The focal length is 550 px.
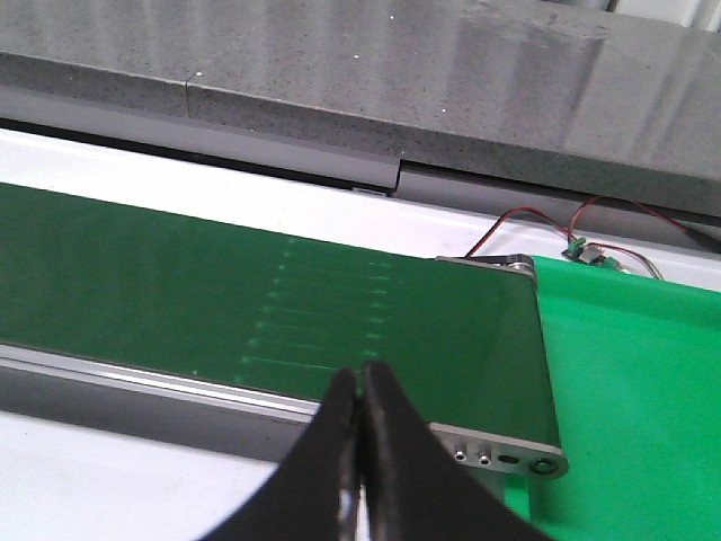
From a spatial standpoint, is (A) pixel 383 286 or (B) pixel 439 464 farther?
(A) pixel 383 286

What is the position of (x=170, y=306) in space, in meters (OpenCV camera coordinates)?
(-0.119, 0.031, 0.357)

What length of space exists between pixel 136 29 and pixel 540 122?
1.542ft

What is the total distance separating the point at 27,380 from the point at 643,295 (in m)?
0.477

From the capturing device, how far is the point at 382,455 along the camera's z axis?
8.0 centimetres

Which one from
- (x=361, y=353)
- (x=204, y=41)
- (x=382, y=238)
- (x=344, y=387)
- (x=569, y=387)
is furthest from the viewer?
(x=204, y=41)

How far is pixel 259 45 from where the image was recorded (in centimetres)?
65.7

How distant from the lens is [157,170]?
59.2 cm

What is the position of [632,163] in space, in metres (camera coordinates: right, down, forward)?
(0.263, -0.089, 0.534)

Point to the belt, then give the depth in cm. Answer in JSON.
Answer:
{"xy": [225, 304], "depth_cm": 36.4}

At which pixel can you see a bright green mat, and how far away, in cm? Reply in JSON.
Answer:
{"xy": [631, 372], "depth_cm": 44.5}

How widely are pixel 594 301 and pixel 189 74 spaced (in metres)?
0.447

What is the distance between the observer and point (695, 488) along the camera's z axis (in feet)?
1.209

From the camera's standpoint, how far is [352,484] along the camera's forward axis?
7.2cm

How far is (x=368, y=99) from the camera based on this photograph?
577mm

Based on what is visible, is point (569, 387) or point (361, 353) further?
point (569, 387)

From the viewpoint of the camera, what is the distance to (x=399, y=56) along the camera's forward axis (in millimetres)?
690

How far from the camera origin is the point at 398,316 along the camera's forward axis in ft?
1.228

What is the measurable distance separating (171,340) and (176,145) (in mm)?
333
